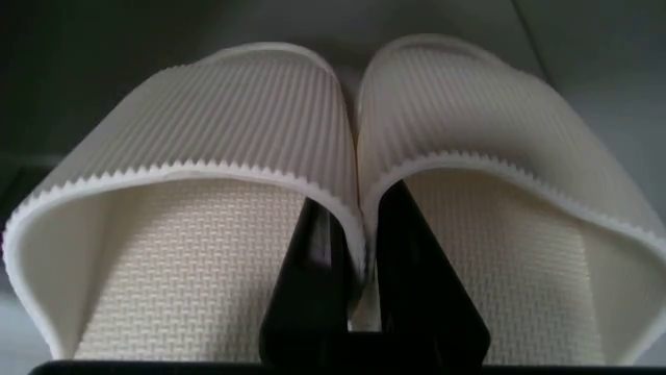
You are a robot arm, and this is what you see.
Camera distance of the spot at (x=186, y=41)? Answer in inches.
10.1 in.
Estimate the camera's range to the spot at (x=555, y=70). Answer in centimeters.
22.4 cm.
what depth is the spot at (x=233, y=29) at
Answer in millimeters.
258 mm.
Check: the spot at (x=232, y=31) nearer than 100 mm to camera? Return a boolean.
False
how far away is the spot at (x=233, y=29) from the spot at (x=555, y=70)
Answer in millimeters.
230 mm.
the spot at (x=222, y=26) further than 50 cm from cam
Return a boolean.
False
